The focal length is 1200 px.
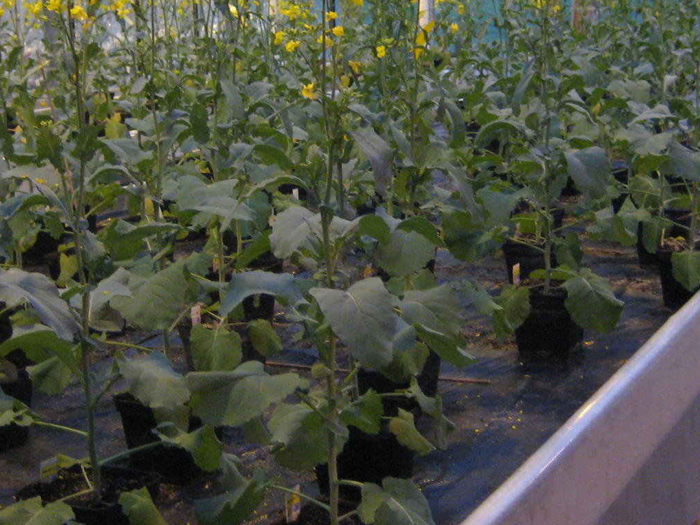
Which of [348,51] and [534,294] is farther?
[348,51]

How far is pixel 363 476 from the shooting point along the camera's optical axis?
252 cm

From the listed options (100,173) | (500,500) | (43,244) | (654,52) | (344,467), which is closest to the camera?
(500,500)

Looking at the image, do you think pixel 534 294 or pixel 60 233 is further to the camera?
pixel 534 294

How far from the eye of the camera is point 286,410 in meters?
2.04

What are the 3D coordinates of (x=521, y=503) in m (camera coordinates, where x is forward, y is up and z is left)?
(2.18, -0.43, -0.31)

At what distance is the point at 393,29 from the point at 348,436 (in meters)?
2.64

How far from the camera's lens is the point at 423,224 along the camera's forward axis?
227 cm

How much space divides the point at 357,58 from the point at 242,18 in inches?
29.1

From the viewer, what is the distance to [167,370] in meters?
2.03

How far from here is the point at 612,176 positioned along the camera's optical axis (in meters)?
3.62

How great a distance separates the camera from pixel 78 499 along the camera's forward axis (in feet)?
7.13

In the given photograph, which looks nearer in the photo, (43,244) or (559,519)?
(559,519)

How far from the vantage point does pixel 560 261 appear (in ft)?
11.3

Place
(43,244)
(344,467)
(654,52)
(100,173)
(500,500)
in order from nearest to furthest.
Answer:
(500,500) < (344,467) < (100,173) < (43,244) < (654,52)

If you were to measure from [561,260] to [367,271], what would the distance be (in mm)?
619

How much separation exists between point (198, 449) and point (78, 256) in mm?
560

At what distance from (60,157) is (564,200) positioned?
10.3ft

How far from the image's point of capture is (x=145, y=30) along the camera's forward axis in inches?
201

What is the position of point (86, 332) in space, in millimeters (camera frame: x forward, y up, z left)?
(2152, -123, 467)

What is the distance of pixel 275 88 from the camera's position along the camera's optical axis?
426 cm

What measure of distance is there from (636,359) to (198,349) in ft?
3.72

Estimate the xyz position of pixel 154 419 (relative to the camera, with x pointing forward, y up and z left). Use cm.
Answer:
(258, -33, 41)
